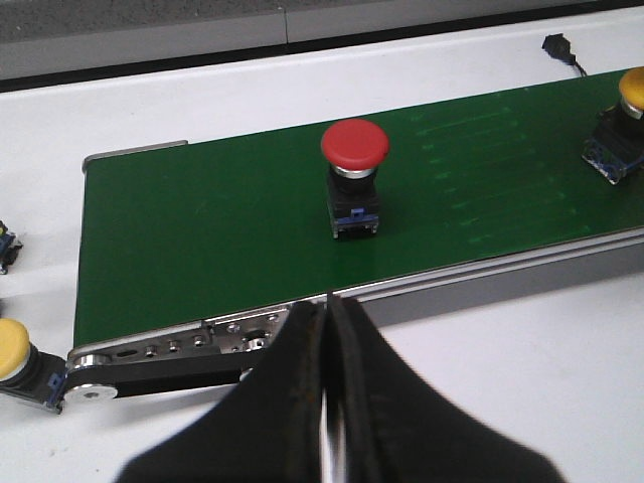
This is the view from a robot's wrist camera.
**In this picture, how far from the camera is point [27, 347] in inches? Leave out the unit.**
11.3

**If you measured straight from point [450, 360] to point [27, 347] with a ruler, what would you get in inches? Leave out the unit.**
10.7

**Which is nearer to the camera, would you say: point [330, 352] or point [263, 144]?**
point [330, 352]

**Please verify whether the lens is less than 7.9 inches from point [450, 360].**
nope

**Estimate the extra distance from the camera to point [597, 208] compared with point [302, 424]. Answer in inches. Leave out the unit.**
10.7

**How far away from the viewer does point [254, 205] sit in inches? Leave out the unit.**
13.7

